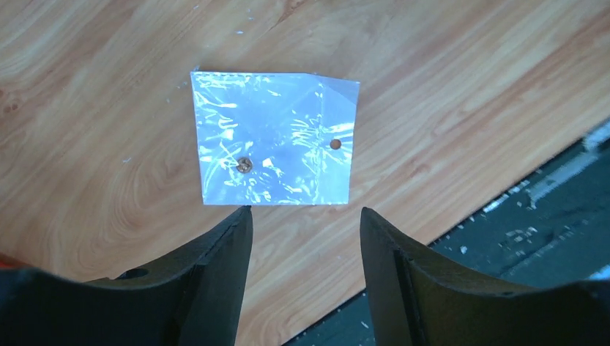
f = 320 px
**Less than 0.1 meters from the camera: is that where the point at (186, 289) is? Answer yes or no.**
yes

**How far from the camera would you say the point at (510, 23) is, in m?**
0.207 meters

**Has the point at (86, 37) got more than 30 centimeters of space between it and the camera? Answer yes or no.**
no

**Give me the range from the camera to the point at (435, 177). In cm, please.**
23.8 centimeters

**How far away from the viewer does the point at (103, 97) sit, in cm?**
20.8 centimeters

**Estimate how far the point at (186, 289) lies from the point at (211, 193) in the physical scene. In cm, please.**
16.8 centimeters

